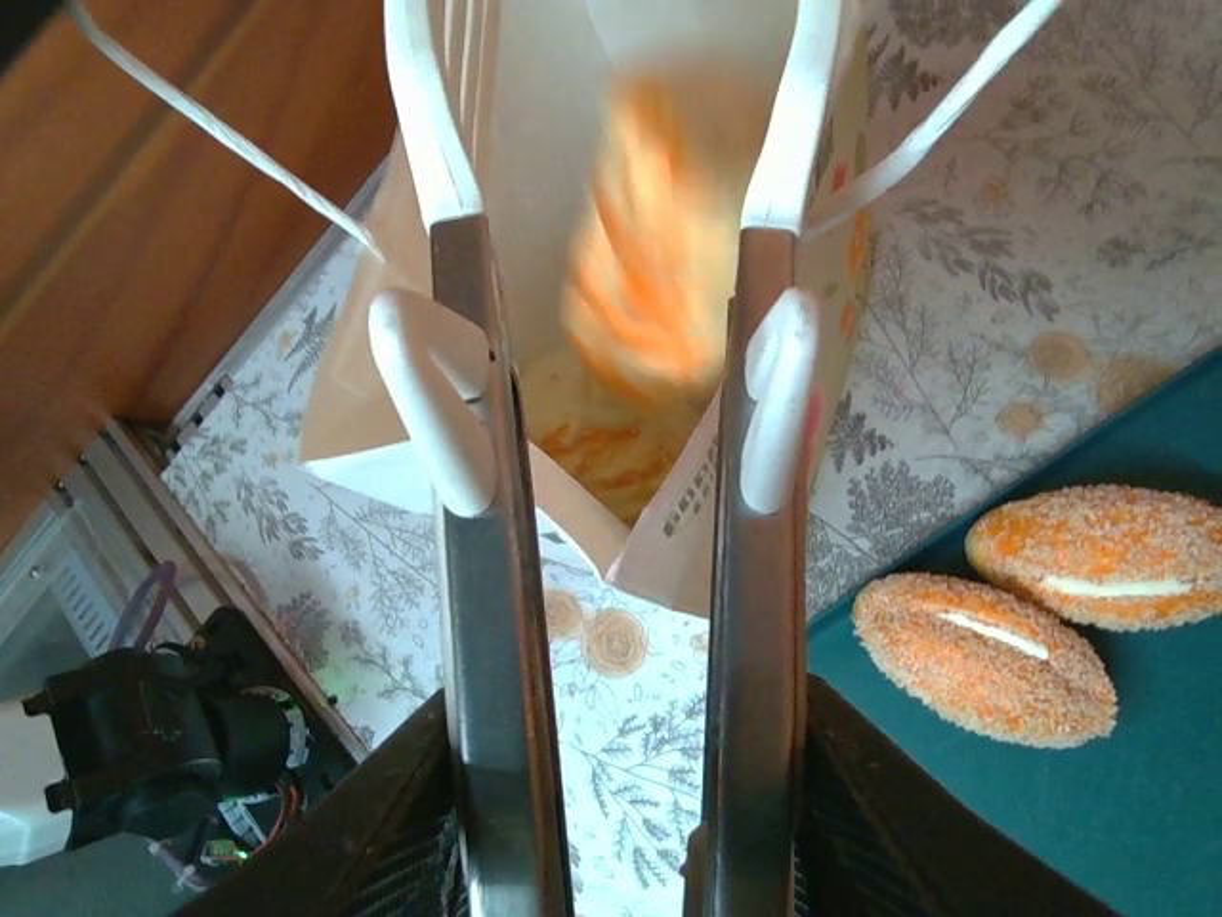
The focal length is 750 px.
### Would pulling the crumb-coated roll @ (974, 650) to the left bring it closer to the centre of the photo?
yes

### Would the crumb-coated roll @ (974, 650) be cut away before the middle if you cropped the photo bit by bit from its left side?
no

